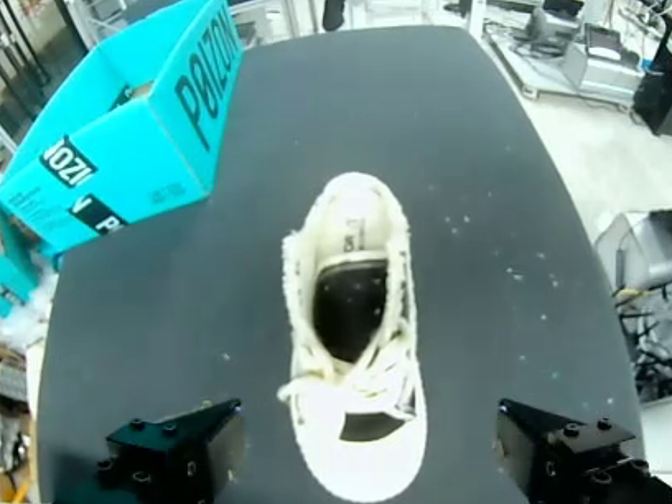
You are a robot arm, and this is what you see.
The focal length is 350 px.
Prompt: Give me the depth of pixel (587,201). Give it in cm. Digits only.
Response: 118.9

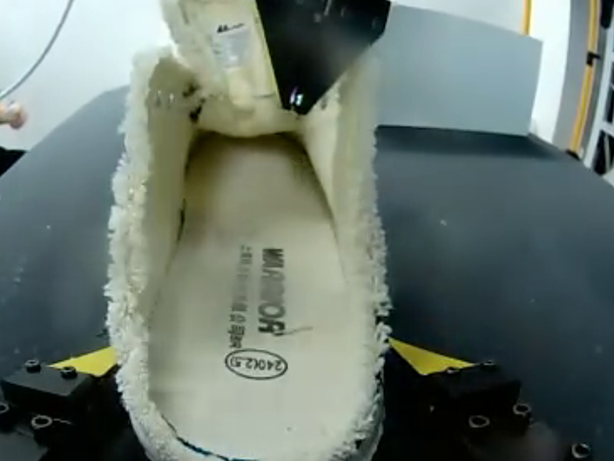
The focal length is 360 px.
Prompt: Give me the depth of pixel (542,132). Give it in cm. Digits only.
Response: 177.3

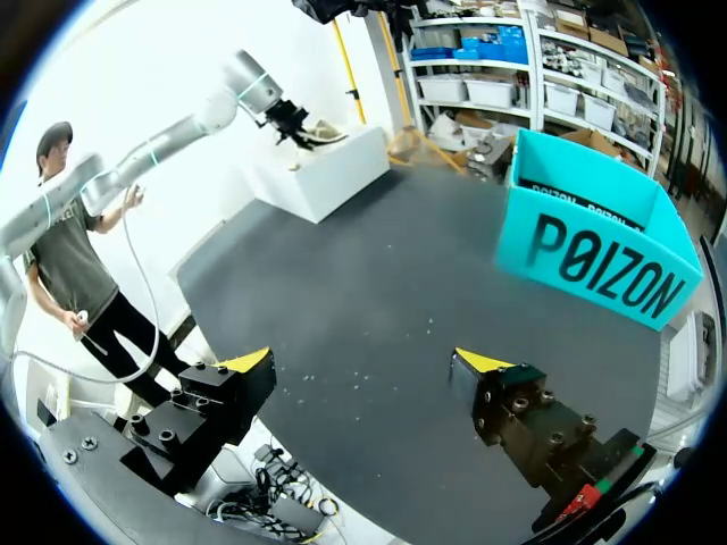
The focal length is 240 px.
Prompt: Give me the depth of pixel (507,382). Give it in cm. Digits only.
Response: 6.6

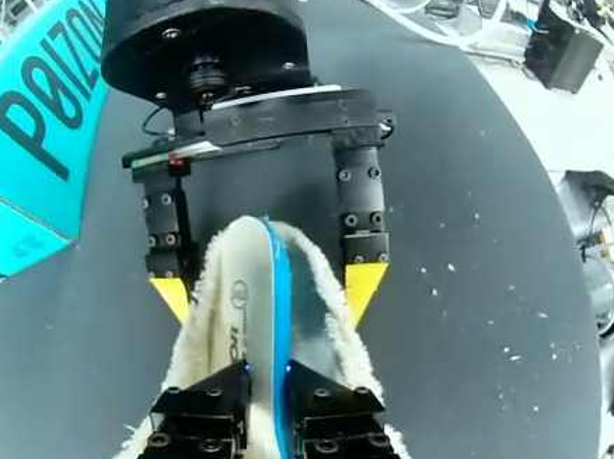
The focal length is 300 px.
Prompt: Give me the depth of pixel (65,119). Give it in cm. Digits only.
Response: 19.7

